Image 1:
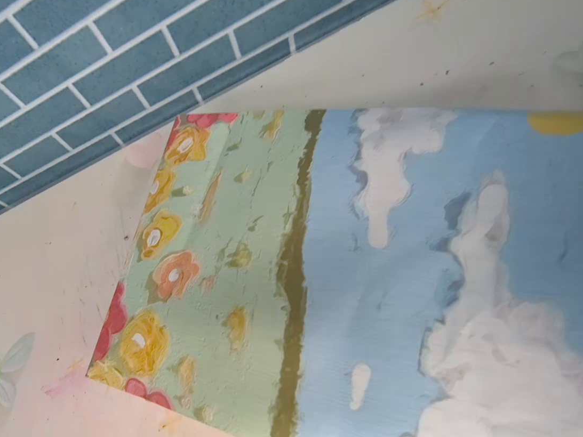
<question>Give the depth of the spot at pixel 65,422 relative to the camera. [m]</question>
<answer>0.320 m</answer>
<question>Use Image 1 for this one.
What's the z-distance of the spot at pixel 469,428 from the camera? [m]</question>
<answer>0.163 m</answer>
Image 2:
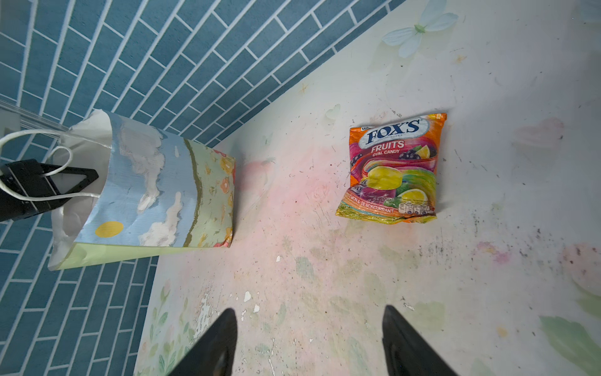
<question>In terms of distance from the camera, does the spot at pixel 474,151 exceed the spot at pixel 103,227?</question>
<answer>no</answer>
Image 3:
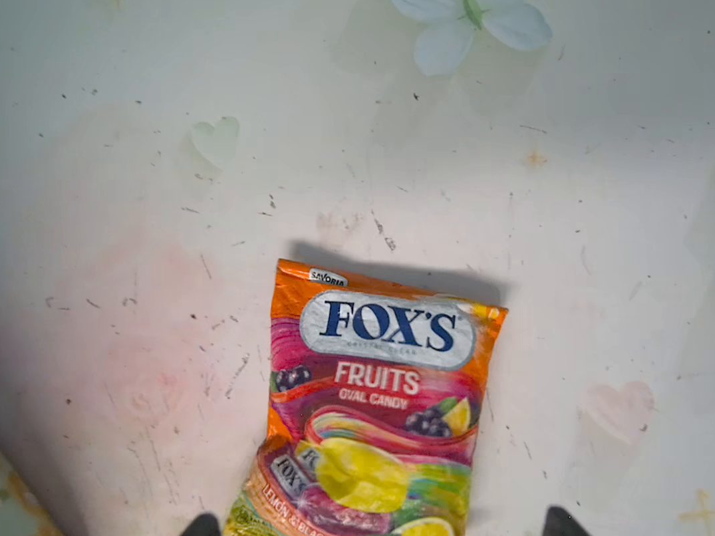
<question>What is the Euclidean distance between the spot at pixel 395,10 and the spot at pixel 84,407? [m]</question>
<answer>0.317 m</answer>
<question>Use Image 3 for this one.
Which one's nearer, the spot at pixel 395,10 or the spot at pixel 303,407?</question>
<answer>the spot at pixel 303,407</answer>
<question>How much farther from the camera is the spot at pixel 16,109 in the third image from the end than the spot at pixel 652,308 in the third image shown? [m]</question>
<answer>0.133 m</answer>
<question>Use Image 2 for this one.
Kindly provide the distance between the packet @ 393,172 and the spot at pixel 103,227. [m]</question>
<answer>0.424 m</answer>
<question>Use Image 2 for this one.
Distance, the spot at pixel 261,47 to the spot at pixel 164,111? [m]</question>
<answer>0.359 m</answer>
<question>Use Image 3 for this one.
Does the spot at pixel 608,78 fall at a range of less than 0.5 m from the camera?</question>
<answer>yes</answer>
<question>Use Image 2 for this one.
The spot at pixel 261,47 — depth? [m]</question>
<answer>0.483 m</answer>
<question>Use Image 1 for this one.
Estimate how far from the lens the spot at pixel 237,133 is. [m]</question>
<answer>0.276 m</answer>
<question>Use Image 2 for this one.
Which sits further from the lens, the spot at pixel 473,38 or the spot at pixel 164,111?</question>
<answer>the spot at pixel 164,111</answer>
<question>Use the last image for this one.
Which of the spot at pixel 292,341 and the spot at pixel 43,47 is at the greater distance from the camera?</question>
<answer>the spot at pixel 43,47</answer>
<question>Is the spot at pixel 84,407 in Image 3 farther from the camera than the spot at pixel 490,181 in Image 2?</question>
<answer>yes</answer>
